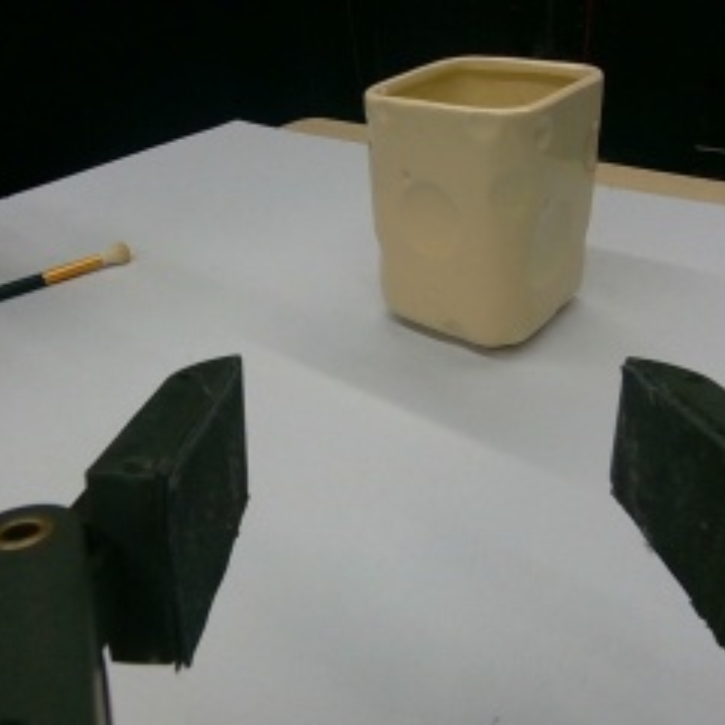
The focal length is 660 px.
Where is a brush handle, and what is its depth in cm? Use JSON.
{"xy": [22, 285], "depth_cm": 39.0}
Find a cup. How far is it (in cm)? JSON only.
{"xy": [481, 122], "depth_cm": 23.8}
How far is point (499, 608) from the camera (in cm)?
19.5
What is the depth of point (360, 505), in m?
0.233
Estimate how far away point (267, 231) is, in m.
0.437
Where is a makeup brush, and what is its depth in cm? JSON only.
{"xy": [116, 255], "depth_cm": 40.9}
